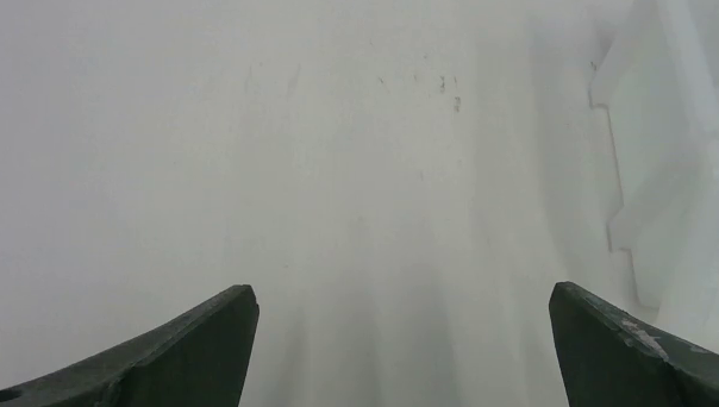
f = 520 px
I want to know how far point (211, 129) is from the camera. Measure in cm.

Roughly 26.8 cm.

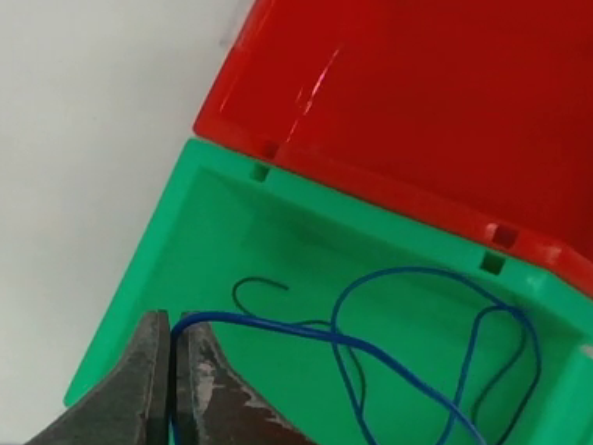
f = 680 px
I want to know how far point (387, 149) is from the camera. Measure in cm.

Roughly 33.1 cm.

